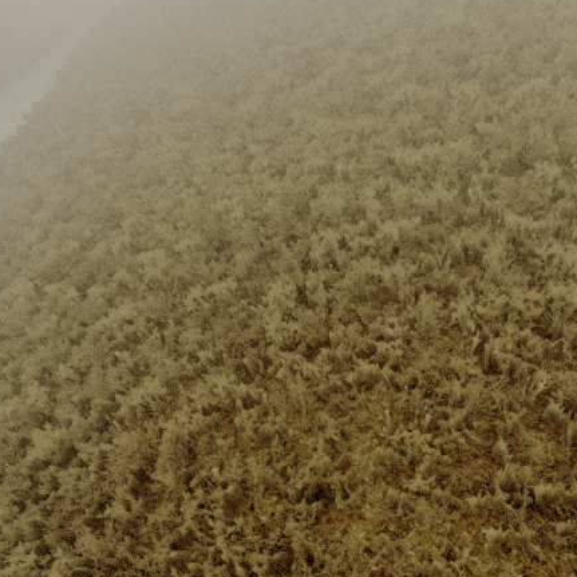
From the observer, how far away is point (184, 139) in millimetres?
13636

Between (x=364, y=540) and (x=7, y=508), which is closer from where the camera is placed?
(x=364, y=540)

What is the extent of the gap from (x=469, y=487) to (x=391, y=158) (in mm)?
6944

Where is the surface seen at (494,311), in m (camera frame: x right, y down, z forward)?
(2.53, 0.31, 5.45)

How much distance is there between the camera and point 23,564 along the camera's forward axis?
4.62 m

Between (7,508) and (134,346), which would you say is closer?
(7,508)

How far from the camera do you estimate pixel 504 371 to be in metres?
5.09

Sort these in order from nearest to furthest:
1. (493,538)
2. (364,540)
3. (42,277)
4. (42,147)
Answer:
(493,538) → (364,540) → (42,277) → (42,147)

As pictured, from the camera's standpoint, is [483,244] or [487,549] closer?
[487,549]

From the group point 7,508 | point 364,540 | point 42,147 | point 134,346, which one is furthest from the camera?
point 42,147

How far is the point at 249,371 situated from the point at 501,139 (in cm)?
611

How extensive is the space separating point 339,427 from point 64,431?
4.12 meters

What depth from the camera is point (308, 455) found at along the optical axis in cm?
491

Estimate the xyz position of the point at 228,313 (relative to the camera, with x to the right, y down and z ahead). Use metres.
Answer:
(-1.10, 0.49, 7.62)

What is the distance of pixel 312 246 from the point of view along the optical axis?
7633 mm

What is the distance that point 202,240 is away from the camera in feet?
28.2

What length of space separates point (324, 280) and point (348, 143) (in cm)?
451

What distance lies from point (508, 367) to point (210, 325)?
4.63m

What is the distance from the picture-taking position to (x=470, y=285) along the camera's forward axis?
20.3 ft
